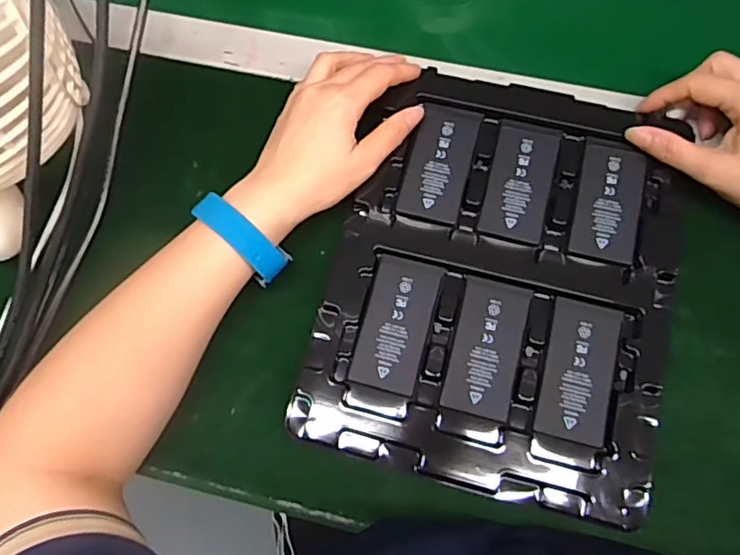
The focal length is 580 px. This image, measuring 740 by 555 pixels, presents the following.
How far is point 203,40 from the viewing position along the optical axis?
0.451m

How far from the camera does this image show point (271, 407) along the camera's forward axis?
378 mm

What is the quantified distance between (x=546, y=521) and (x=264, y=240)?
0.240 metres

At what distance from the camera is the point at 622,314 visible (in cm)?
37.2

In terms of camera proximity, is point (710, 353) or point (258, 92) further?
point (258, 92)

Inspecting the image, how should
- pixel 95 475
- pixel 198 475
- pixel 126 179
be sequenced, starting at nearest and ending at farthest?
pixel 95 475
pixel 198 475
pixel 126 179

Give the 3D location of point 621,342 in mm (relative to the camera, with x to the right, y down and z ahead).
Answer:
(160, 41, 366)

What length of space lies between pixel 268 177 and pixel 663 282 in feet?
0.871

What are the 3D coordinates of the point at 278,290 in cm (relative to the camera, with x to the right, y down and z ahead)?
(-6.2, 0.9, 39.4)

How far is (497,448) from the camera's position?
1.157 ft

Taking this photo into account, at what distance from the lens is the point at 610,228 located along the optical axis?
386 mm

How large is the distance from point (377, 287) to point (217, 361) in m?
0.118

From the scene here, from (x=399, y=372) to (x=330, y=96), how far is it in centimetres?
18.4

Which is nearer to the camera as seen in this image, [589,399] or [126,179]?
[589,399]

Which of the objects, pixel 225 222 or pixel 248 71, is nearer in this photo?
pixel 225 222

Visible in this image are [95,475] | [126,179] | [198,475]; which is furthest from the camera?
[126,179]

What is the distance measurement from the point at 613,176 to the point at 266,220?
0.237 metres

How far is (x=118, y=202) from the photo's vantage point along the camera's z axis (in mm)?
401

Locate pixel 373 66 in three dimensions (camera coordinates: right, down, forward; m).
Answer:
(0.003, -0.144, 0.391)

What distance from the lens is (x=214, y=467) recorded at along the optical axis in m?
0.368

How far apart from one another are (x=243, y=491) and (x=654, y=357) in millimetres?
274

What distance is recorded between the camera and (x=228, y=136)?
1.417ft

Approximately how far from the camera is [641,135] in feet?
1.273
